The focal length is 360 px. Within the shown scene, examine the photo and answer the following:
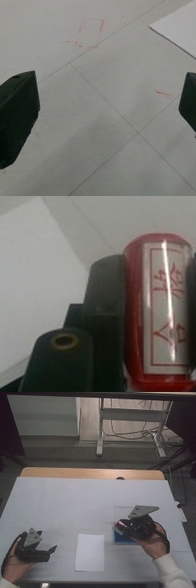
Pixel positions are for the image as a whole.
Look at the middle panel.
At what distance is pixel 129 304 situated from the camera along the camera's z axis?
3.61 inches

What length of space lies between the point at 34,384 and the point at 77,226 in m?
0.21

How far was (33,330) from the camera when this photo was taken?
22.5 centimetres

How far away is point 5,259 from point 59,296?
49 millimetres

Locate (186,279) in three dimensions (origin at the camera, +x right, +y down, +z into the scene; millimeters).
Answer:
(23, -4, 92)

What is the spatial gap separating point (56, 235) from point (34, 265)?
28mm

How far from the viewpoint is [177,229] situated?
254 millimetres

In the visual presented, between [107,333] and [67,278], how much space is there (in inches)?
6.55

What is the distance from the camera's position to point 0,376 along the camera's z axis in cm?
21.4

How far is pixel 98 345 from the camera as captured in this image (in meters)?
0.08

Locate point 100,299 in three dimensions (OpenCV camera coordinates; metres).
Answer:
(0.001, 0.001, 0.082)

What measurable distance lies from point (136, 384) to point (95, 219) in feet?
0.63

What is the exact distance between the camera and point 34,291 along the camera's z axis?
0.24 m

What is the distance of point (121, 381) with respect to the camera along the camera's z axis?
0.08 meters

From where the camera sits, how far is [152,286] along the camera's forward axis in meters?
0.09

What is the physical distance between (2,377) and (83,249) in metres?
0.10

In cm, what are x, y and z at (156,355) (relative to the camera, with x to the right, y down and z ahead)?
(1.4, 1.5, 8.6)

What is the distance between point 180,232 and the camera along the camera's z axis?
25.3 centimetres
